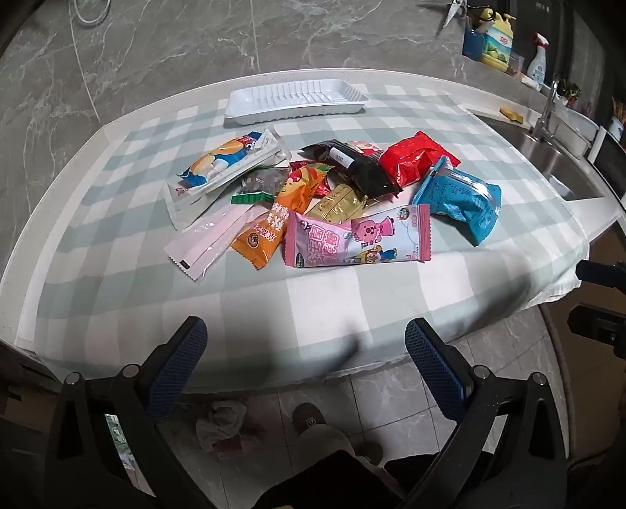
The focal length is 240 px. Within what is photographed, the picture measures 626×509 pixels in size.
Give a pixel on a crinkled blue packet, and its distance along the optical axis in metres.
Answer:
[460, 200], 0.234 metres

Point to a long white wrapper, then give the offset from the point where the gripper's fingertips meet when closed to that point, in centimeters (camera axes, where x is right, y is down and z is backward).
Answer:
(211, 239), offset (-10.1, -4.7, -11.1)

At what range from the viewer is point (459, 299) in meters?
0.199

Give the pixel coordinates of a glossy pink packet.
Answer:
[358,241]

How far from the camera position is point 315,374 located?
191 millimetres

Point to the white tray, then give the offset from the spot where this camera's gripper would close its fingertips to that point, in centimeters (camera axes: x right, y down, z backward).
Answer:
(297, 100), offset (-2.4, -42.0, -39.8)

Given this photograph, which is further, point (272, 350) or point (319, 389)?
point (319, 389)

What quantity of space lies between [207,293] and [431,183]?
27.2cm

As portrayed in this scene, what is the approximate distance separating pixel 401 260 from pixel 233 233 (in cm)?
17.3

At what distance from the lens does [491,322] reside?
0.210m

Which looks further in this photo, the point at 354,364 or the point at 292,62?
the point at 292,62

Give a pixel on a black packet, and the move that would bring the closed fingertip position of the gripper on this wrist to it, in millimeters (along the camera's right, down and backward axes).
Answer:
(358,166), offset (59, -132, -131)

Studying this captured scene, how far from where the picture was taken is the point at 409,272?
0.693 ft

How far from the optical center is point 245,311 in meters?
0.197

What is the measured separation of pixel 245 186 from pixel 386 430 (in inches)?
37.71

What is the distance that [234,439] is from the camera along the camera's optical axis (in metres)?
0.708

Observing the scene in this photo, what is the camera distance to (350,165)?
0.876 ft

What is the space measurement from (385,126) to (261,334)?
43.4cm

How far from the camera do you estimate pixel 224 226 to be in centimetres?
24.9

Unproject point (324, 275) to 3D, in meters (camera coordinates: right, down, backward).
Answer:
(0.015, 0.021, -0.213)

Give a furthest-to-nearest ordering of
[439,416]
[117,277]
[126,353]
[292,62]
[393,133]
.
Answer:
1. [439,416]
2. [292,62]
3. [393,133]
4. [117,277]
5. [126,353]

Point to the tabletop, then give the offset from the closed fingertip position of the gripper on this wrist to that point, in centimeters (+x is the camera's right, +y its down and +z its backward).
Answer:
[117,282], offset (-22.5, 0.2, -8.8)

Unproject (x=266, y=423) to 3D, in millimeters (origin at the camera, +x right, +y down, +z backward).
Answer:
(-160, 673, -757)
